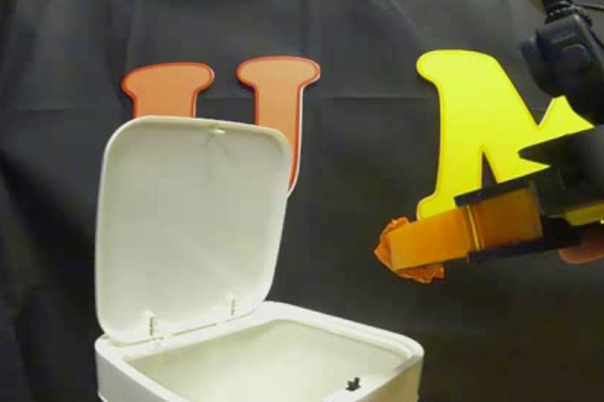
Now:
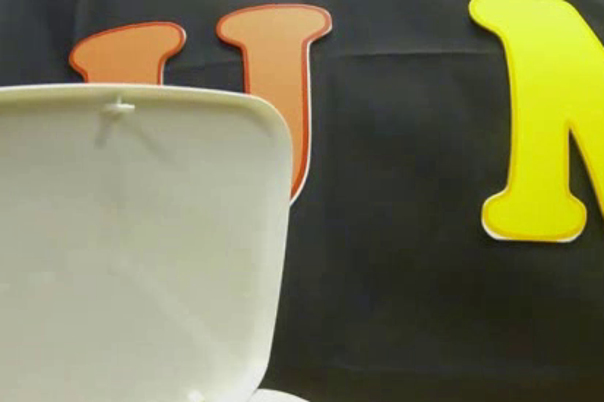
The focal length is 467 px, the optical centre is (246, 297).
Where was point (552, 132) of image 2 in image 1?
[469, 154]
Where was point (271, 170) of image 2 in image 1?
[278, 175]
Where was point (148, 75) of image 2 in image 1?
[186, 103]
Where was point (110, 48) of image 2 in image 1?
[156, 80]
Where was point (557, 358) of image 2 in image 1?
[478, 319]
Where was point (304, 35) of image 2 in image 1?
[300, 81]
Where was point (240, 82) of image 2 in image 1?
[253, 113]
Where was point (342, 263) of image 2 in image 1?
[317, 244]
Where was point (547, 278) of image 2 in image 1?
[466, 258]
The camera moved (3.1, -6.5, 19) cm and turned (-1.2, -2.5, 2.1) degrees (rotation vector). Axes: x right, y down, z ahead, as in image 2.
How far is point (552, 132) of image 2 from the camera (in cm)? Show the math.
Same point in image 1: (469, 154)
Lens distortion: too large to triangulate
Depth ≈ 36.2 cm
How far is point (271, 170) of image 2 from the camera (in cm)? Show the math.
Same point in image 1: (278, 175)
Lens distortion: too large to triangulate
Depth ≈ 20.8 cm
